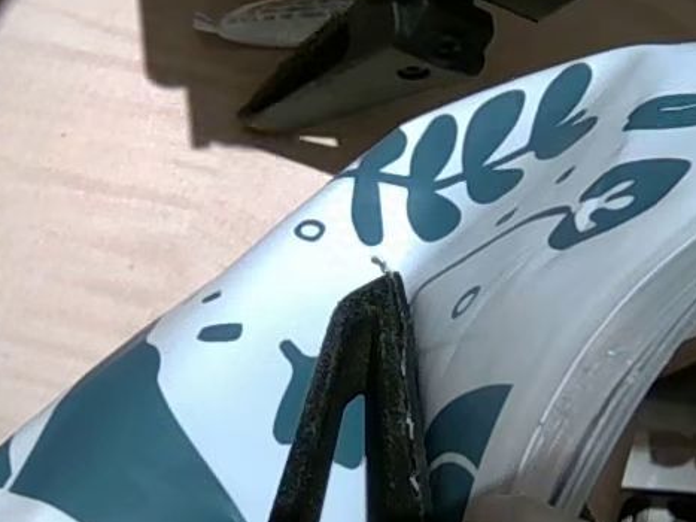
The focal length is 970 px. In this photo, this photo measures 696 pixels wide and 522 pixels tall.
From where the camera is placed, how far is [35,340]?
244 millimetres

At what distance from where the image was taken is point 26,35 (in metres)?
0.281

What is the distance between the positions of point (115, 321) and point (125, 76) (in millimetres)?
74

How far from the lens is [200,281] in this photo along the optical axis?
25.4cm

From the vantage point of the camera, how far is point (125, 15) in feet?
0.941

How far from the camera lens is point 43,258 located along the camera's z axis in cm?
25.3

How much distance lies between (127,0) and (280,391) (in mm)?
197

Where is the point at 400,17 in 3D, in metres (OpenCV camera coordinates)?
(0.011, -0.053, 0.220)

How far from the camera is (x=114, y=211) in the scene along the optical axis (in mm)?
260

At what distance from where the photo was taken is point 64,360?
242mm

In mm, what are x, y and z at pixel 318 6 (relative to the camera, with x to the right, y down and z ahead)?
(-9, -73, 292)

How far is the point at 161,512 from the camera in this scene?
0.376 ft

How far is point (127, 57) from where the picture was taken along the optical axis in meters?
0.281

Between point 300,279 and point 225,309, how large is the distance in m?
0.011

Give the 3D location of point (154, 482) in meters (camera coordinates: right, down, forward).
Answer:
(-0.024, 0.028, 0.117)
